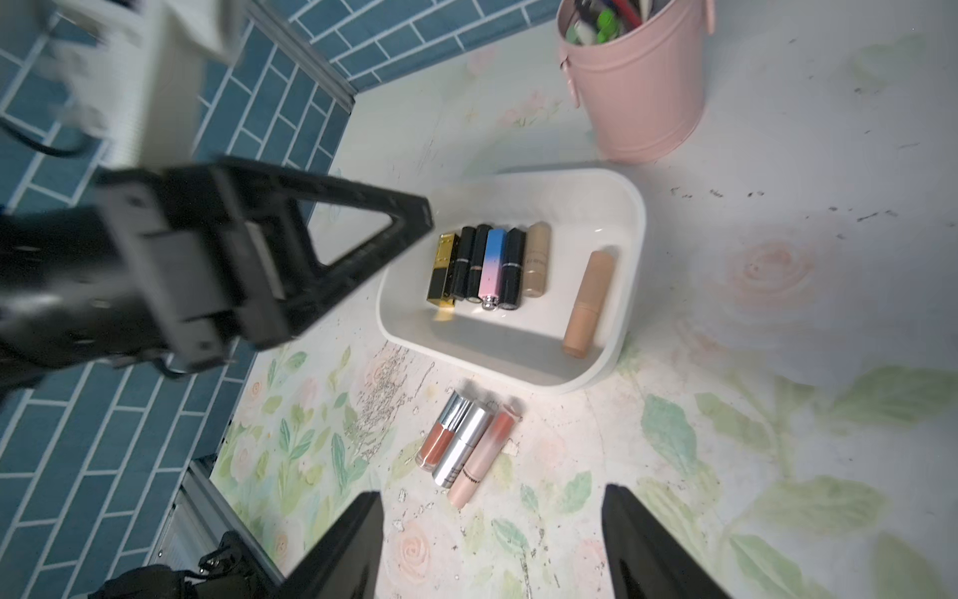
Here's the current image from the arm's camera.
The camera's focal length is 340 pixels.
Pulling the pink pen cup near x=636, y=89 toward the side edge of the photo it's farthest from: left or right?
left
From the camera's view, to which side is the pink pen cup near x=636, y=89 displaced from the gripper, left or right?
right
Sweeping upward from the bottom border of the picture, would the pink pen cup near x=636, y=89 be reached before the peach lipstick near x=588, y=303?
no
